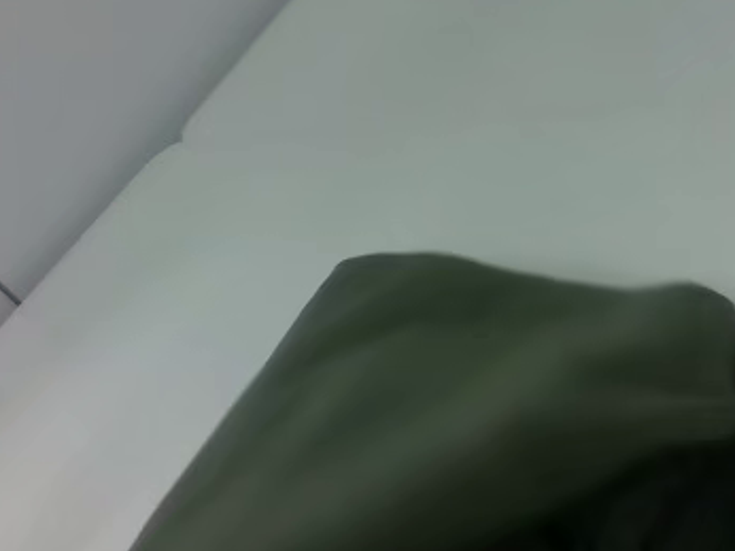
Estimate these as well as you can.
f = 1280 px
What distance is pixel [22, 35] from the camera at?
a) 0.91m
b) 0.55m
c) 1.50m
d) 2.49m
a
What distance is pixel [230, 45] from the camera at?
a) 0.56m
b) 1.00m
b
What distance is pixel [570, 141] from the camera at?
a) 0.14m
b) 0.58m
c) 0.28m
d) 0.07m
b
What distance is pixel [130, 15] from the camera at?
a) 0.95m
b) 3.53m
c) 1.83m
a
